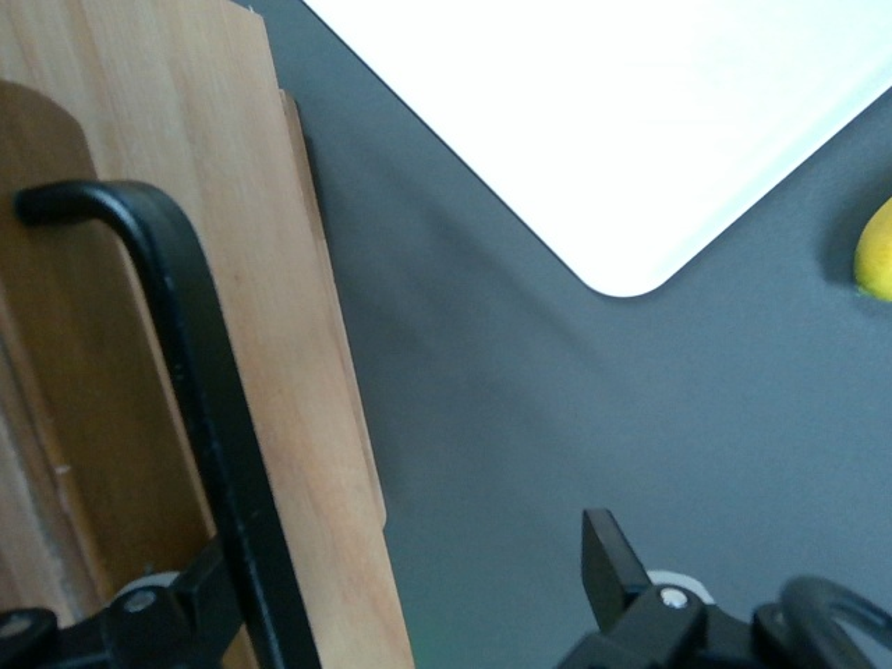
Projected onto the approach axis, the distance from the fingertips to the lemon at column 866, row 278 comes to 13.7 centimeters.
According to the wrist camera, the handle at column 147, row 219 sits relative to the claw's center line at 8.2 centimeters up.
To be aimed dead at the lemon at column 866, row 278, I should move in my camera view up.
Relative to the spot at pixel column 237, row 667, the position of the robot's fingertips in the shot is higher.
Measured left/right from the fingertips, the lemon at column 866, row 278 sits 22.7 centimeters to the right.
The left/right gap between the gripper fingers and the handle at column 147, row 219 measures 4.8 centimeters to the left.
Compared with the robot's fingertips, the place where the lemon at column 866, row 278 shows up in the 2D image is higher.
